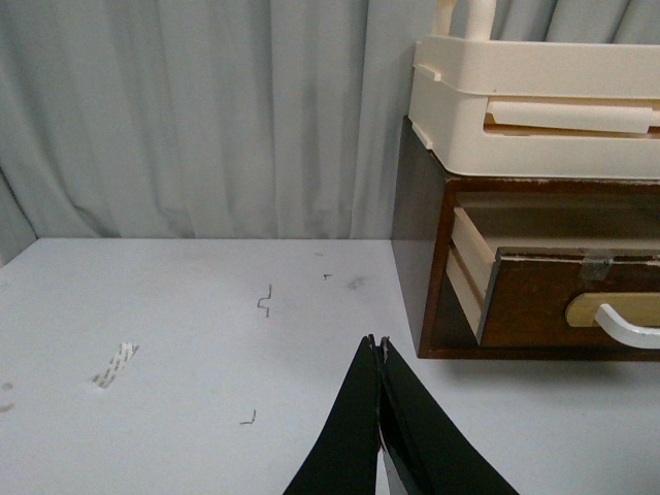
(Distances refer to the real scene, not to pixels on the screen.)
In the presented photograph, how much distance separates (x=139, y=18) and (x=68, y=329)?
1.282 ft

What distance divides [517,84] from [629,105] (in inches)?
3.82

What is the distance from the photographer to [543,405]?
413mm

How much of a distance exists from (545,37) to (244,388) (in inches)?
22.62

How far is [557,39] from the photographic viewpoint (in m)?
0.526

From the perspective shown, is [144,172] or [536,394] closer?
[536,394]

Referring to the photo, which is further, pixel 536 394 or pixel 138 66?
pixel 138 66

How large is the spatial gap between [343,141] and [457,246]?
29.2 centimetres

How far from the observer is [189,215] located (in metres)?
0.655

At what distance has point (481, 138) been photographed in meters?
0.341

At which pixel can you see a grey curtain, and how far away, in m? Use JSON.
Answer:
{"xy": [206, 113], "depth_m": 0.562}

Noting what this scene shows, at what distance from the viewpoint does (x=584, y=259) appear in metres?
0.264

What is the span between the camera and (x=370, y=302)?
0.556 m

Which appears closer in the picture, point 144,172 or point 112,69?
point 112,69

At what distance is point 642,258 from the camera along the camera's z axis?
26.6 cm

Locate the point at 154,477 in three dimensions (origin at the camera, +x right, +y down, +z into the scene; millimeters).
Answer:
(-146, 187, 340)

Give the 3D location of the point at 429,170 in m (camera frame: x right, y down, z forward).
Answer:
(0.100, -0.083, 0.413)

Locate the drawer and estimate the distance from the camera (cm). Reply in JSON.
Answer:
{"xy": [536, 300], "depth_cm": 27.9}

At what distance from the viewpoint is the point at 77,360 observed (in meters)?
0.451
